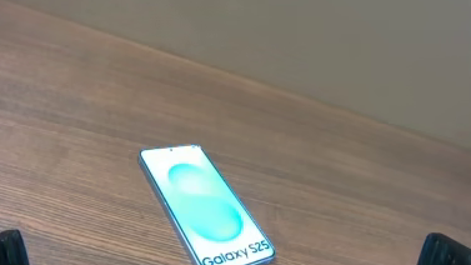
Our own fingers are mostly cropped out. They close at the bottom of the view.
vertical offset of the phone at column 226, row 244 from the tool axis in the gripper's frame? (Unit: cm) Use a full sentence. The gripper's vertical error to the phone at column 226, row 244, expressed in its own frame, is 17 centimetres down.
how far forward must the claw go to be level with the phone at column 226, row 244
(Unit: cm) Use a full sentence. Counting only the direction the gripper points, the phone at column 226, row 244 is ahead of the jaw tips by 17 centimetres.
